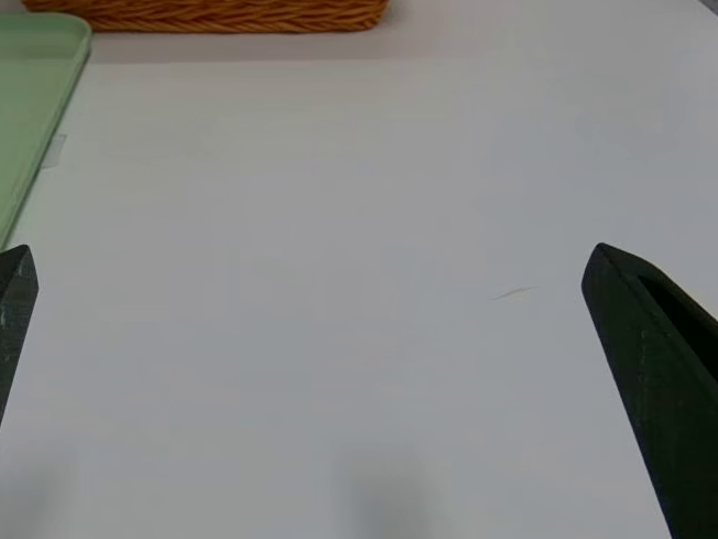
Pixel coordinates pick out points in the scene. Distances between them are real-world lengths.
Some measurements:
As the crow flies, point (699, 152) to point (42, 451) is 32 cm.
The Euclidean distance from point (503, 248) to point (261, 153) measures 12 cm.
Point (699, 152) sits 37 cm from the camera.
